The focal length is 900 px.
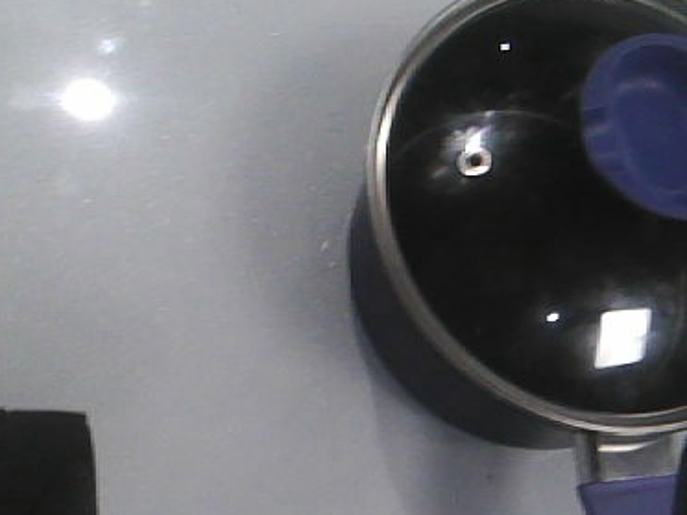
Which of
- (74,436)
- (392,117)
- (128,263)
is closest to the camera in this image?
(74,436)

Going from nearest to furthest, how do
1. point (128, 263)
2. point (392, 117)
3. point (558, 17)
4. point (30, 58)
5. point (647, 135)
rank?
point (647, 135) < point (392, 117) < point (558, 17) < point (128, 263) < point (30, 58)

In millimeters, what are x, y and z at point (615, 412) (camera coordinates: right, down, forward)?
(87, 50, 286)

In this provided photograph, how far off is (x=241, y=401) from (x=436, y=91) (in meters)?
0.143

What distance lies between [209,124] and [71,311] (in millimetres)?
100

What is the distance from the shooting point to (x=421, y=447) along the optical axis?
0.366 m

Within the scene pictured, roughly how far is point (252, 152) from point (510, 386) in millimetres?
170

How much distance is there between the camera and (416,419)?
1.213ft

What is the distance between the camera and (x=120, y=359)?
0.361 meters

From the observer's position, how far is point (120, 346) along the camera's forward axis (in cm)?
36.3

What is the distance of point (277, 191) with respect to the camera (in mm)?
395

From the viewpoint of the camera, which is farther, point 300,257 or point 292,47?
point 292,47

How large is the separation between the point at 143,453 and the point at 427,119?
166mm

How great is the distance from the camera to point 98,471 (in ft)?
1.136

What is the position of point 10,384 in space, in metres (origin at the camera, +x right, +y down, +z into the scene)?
(-0.126, 0.048, 0.352)

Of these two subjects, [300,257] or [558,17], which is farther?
[300,257]

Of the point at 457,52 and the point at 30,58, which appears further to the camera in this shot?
the point at 30,58

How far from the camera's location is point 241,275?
380mm

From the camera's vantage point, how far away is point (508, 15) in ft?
1.124

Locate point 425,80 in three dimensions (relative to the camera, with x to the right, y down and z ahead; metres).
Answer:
(0.030, -0.064, 0.325)

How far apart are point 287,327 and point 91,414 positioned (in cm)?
8.2

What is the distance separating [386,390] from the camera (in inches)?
14.64

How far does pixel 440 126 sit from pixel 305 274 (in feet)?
0.315
